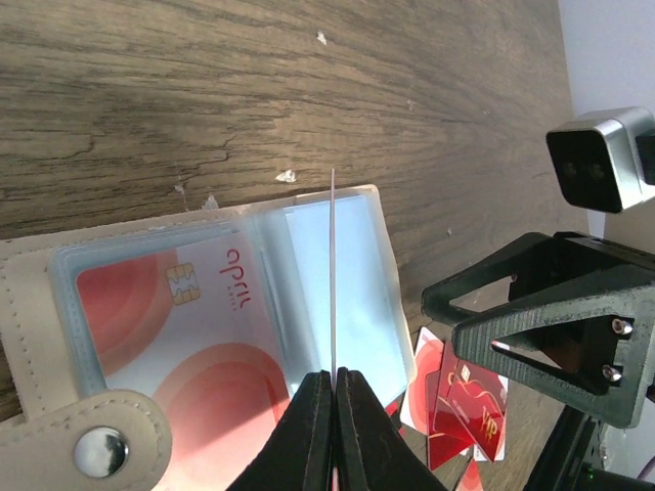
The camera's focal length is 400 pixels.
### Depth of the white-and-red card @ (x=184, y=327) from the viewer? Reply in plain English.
Roughly 0.118 m from the viewpoint.

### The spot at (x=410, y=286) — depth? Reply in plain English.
I'd say 0.228 m.

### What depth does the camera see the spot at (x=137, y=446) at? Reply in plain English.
Depth: 0.077 m.

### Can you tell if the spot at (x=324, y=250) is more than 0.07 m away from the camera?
Yep

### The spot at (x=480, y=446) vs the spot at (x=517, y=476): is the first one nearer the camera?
Yep

